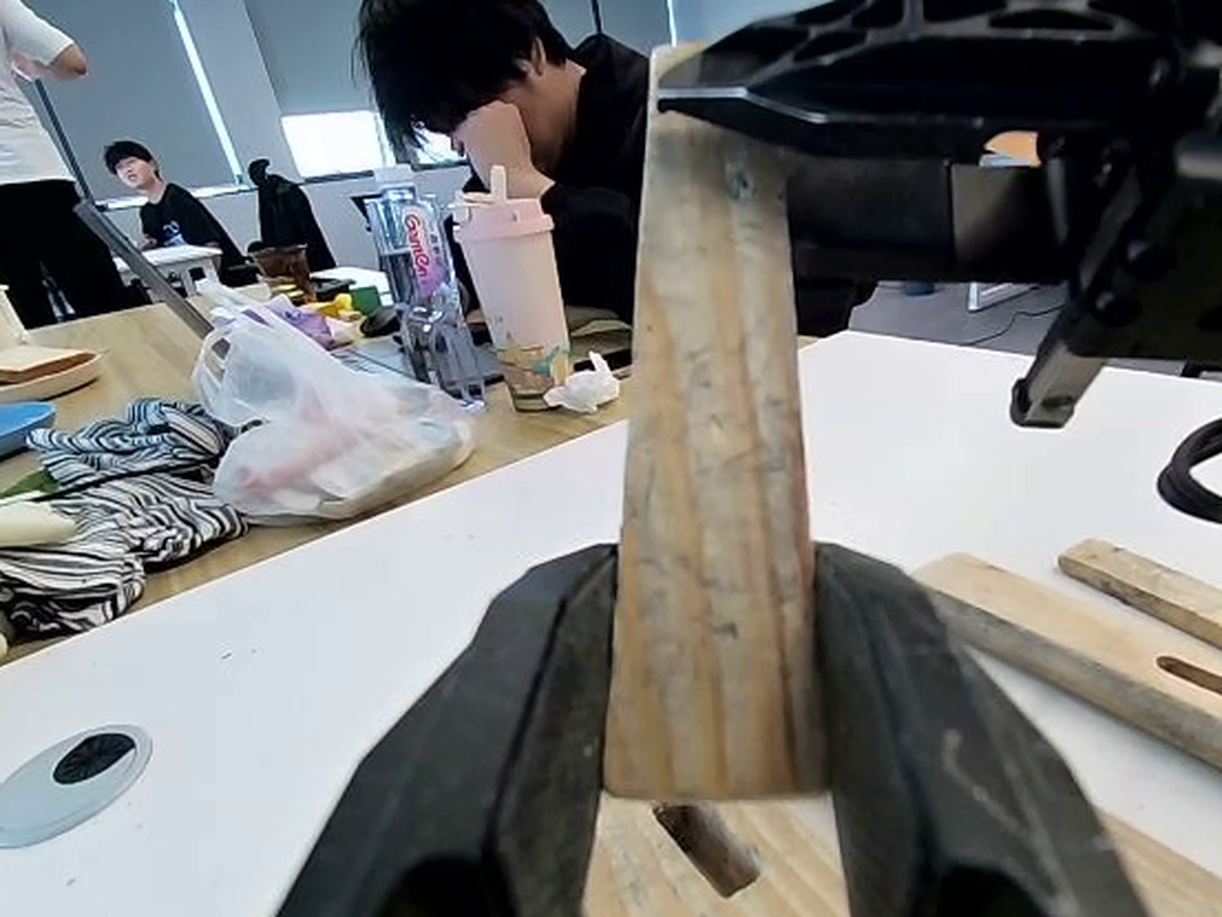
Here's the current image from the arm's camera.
What's the actual width across the cup at (507, 235)? In mm, please. Digits only. 79
